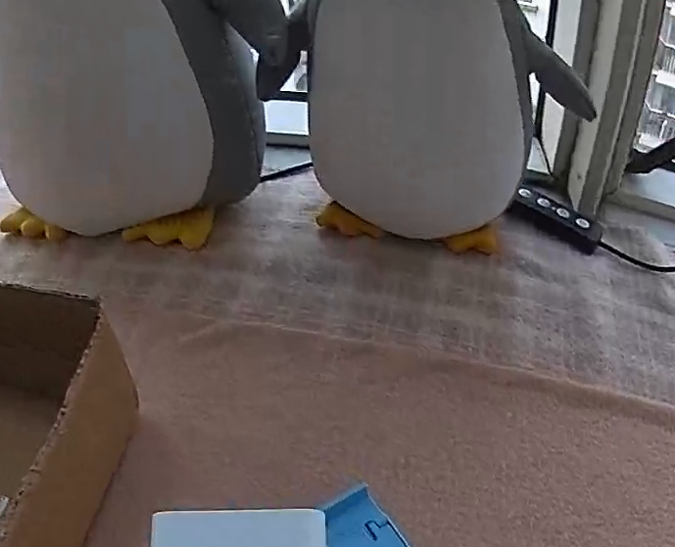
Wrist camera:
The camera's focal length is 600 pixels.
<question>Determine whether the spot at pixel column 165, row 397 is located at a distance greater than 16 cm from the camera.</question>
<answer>yes</answer>
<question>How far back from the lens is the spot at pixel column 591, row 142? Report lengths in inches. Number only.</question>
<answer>13.8</answer>
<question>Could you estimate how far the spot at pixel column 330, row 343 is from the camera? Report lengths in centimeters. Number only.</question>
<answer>28.8</answer>
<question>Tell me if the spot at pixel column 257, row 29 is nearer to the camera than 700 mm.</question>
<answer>yes</answer>
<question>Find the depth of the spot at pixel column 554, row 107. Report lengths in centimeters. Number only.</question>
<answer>37.7</answer>
